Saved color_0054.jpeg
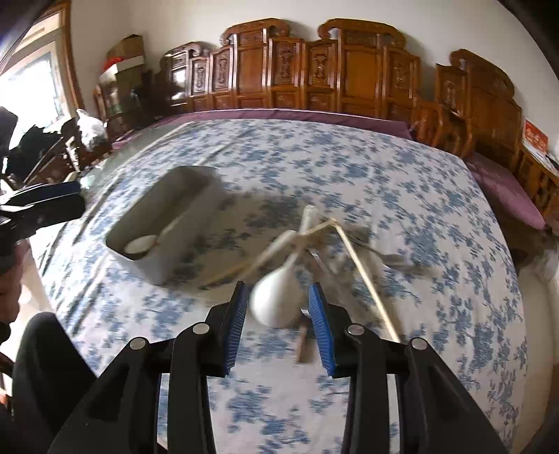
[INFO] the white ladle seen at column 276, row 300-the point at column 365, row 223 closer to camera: The white ladle seen at column 276, row 300
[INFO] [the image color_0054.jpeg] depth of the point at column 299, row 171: 41.2 cm
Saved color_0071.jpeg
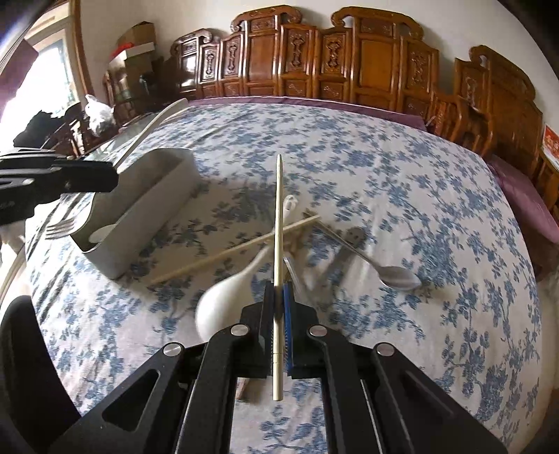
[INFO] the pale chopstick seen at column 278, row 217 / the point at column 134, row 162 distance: 29.3 cm
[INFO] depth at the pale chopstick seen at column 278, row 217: 15.3 cm
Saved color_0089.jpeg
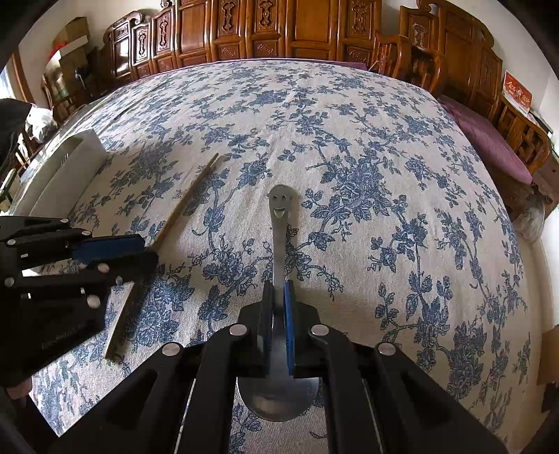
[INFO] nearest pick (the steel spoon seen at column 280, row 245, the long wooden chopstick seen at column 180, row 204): The steel spoon
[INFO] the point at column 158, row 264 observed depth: 14.1 cm
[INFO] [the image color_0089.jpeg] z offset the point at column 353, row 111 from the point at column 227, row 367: 19.3 cm
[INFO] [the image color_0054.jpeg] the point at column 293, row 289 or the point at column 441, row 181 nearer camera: The point at column 293, row 289
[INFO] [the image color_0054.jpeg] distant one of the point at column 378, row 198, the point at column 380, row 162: The point at column 380, row 162
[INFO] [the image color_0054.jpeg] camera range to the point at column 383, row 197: 34.5 cm
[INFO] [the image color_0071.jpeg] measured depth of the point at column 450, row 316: 14.7 cm
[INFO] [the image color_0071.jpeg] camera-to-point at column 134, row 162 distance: 28.4 cm
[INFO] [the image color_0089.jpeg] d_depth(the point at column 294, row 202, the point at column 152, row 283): 3.4 cm
